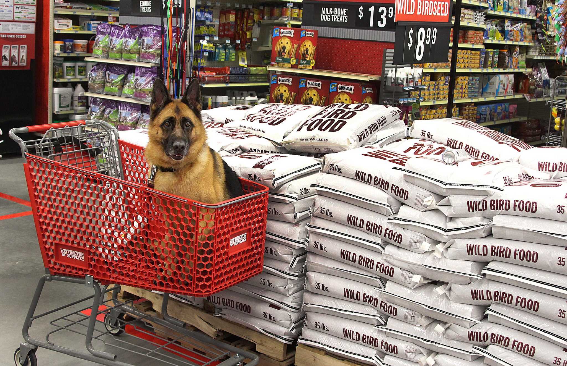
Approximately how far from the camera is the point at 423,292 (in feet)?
7.87

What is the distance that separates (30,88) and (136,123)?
6.72 feet

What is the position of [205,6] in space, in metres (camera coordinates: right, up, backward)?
(-0.96, 2.17, -6.91)

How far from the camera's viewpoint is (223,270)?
2.41 m

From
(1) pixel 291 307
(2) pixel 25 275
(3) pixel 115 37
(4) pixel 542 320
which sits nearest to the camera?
(4) pixel 542 320

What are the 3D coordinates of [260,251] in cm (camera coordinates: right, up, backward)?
(-11, -32, -265)

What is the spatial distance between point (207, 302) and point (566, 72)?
891 centimetres

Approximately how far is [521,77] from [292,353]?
791 centimetres

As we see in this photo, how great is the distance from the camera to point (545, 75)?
9.19 m

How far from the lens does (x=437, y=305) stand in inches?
92.2

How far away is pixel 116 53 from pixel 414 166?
477 cm

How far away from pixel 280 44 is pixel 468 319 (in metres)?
2.92

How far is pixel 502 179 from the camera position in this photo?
2322mm

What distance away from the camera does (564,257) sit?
82.0 inches

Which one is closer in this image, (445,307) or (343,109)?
(445,307)

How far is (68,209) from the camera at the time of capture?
2498mm

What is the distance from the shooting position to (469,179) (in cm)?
231

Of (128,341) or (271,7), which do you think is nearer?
(128,341)

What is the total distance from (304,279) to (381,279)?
0.47 metres

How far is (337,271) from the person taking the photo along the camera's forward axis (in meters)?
2.67

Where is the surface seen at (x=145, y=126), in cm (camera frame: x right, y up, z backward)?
(-148, 61, -608)

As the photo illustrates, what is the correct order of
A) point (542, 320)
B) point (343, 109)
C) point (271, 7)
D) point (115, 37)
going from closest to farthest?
1. point (542, 320)
2. point (343, 109)
3. point (115, 37)
4. point (271, 7)
